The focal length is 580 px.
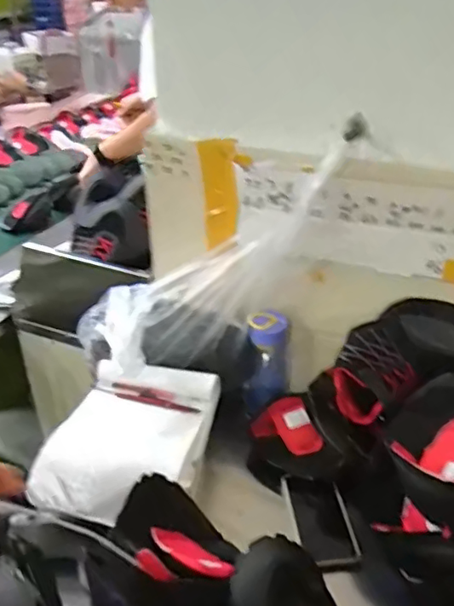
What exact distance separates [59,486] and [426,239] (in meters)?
0.608

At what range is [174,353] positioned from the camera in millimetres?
943

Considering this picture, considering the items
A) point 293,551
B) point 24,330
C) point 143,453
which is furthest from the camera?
point 24,330

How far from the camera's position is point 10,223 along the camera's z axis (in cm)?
199.5

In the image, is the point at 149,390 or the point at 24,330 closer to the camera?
the point at 149,390

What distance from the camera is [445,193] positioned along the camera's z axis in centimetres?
79.1

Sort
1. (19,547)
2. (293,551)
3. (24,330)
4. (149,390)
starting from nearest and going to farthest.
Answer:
(19,547)
(293,551)
(149,390)
(24,330)

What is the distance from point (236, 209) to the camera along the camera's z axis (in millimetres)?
924

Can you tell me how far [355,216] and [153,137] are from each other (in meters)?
0.338

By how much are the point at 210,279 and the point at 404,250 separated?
291mm

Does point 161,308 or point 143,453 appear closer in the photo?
point 143,453

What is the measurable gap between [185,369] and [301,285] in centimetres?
23.0

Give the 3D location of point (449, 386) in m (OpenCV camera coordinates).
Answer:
(0.314, 0.118, 0.810)

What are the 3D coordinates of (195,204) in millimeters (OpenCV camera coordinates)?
(-51, -162, 965)

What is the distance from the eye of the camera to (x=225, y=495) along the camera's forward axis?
1.001 meters

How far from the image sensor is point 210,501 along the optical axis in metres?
1.003

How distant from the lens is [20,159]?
2498mm

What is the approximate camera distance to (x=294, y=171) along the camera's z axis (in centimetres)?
85.4

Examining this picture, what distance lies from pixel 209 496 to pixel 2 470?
22.89 inches

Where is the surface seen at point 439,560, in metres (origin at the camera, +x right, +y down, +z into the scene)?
(0.259, 0.315, 0.694)

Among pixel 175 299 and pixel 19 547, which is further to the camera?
pixel 175 299

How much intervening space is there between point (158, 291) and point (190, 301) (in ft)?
0.226

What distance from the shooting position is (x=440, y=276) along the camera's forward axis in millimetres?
840
